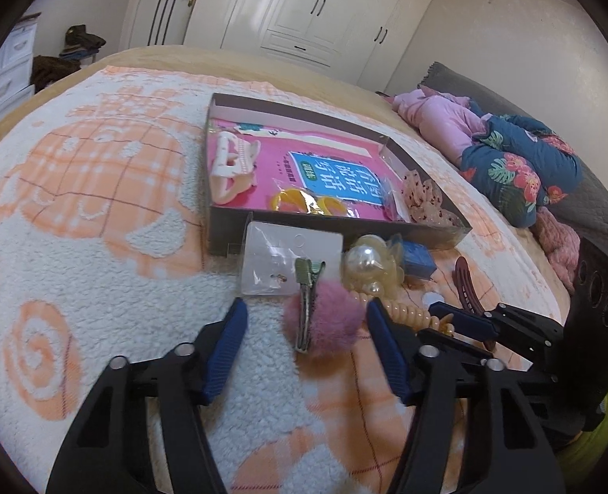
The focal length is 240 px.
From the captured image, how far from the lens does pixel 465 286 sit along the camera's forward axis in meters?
0.216

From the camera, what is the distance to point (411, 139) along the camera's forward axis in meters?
0.659

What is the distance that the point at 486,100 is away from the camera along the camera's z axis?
1.152 metres

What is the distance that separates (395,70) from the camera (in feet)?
7.223

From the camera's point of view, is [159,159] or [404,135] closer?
[159,159]

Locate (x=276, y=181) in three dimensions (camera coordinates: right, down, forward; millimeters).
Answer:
(-26, -62, 222)

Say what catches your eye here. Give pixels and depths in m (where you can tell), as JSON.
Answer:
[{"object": "white earring card", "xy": [285, 265], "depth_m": 0.133}, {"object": "shallow grey box", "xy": [337, 229]}, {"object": "pink pom-pom hair clip", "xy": [324, 317], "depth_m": 0.107}, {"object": "pearl clip", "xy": [369, 265], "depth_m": 0.145}]

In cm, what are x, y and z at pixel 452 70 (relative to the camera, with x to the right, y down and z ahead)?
(141.1, -167.7, 151.0)

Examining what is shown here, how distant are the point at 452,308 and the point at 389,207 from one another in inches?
5.45

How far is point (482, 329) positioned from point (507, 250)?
0.391m

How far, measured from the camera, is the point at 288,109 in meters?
0.299

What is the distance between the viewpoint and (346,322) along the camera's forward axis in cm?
11.0

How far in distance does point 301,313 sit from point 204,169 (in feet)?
0.405

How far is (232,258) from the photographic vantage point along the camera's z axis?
150 millimetres

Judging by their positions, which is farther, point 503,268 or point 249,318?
point 503,268

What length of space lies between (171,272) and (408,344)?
0.414 feet

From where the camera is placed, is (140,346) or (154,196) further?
(154,196)

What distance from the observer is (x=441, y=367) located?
6.4 centimetres
